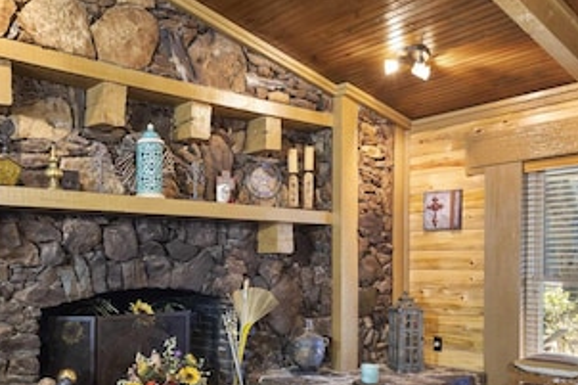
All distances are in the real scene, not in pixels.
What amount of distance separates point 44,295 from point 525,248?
140 inches

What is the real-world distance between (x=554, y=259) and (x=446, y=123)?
1426mm

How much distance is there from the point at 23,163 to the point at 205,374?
1.82 m

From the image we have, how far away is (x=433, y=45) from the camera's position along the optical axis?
4.18 m

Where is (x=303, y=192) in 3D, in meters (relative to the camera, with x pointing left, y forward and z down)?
(-0.09, 4.62, 0.02)

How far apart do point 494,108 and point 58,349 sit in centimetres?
378

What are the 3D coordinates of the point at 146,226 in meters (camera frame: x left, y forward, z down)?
(0.97, 3.80, 0.24)

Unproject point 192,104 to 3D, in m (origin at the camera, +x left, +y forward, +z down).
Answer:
(0.65, 3.84, -0.56)

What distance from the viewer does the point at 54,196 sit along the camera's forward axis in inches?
122

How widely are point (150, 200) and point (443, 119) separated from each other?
113 inches

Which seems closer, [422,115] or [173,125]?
[173,125]

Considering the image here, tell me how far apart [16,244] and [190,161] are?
1329 mm

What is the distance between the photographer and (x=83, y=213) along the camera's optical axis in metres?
3.47

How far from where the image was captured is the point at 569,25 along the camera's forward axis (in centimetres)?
369

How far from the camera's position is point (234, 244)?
4.26 meters

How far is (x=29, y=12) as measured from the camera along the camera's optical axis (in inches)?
126

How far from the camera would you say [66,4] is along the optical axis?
132 inches

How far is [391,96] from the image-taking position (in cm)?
507

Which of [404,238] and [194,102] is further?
[404,238]

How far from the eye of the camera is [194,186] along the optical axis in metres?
3.93
